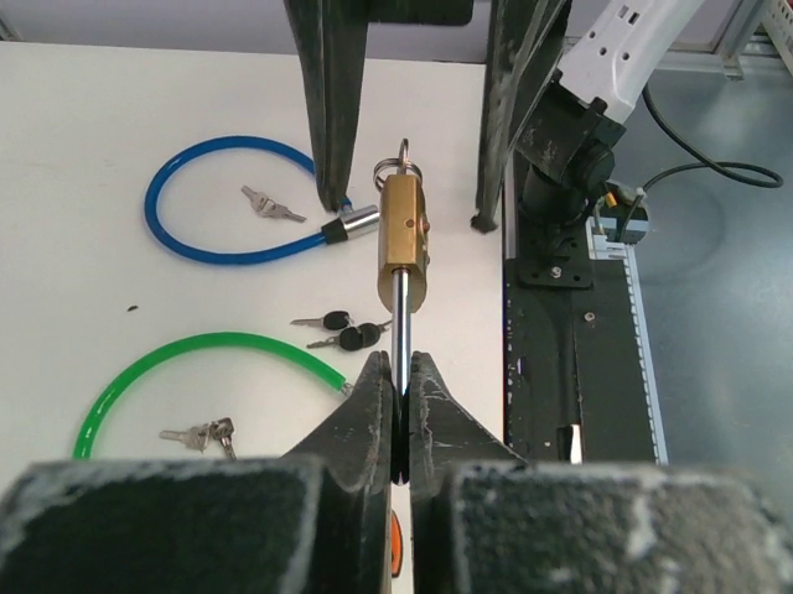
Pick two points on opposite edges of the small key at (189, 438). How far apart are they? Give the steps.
Physical size: about 3.9 cm
Opposite edges: (162, 438), (208, 438)
Apparent size = 208 - 162 = 46 px
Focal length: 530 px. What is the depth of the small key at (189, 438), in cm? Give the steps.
Distance from the camera = focal length * physical size / apparent size = 530 * 3.9 / 46 = 44.9 cm
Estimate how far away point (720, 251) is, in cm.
53.7
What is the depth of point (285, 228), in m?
0.555
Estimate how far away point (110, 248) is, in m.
0.543
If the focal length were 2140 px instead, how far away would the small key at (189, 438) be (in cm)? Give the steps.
Distance from the camera = focal length * physical size / apparent size = 2140 * 3.9 / 46 = 181.4 cm
